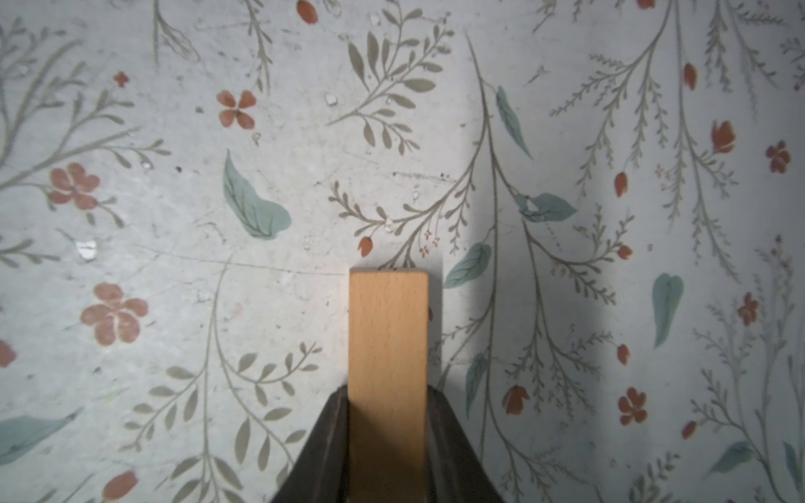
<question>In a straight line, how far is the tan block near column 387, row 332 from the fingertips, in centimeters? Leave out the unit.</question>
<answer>3</answer>
